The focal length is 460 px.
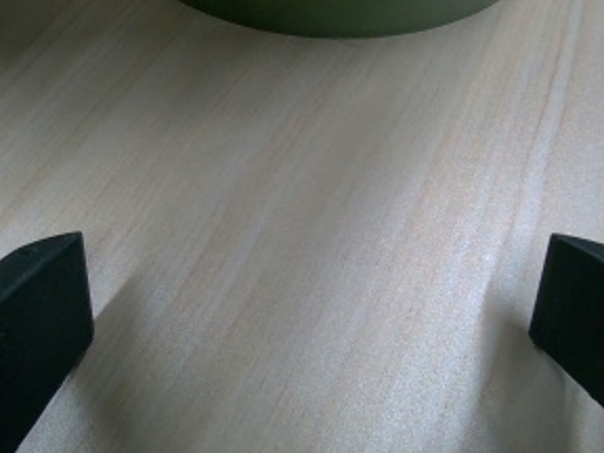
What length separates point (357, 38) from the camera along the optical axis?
137 mm

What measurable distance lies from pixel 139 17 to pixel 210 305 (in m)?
0.10

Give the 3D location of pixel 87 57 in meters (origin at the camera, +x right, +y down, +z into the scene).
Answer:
(-0.063, -0.050, 0.128)

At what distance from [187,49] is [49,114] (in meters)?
0.04

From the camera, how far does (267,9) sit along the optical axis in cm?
12.9

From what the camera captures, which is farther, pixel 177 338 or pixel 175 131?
pixel 175 131

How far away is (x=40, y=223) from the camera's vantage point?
105 millimetres

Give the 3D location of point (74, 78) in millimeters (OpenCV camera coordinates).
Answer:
(-65, -42, 125)

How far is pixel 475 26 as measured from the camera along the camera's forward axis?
142 mm

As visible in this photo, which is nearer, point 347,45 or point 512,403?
point 512,403

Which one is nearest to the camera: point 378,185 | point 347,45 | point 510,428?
point 510,428

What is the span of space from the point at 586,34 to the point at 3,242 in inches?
6.83

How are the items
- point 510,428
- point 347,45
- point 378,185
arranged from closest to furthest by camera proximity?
point 510,428 → point 378,185 → point 347,45

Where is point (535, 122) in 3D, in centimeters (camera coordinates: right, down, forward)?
(6.3, -2.8, 12.7)

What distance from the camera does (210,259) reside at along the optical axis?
0.341 ft

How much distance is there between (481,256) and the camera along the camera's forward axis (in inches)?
4.27

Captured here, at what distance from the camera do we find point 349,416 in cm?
9.2

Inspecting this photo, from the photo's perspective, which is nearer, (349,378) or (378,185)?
(349,378)

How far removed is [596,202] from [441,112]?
1.73 inches

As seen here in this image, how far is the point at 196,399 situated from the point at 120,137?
0.07 meters

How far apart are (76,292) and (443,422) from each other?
0.07m

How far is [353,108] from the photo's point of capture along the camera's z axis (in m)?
0.13

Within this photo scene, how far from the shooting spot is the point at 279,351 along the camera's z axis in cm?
9.6
